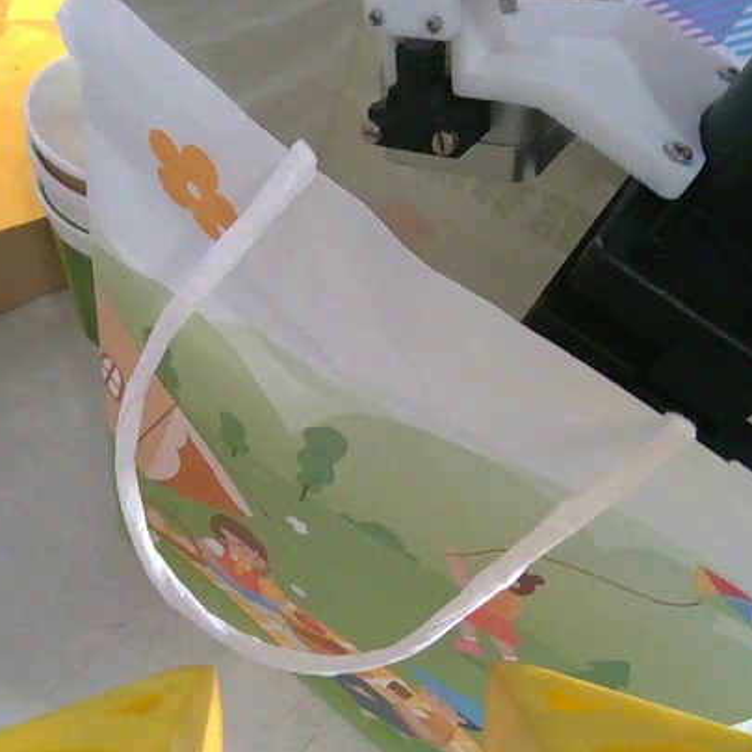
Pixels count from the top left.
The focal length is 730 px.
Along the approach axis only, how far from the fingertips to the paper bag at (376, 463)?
7.0 centimetres
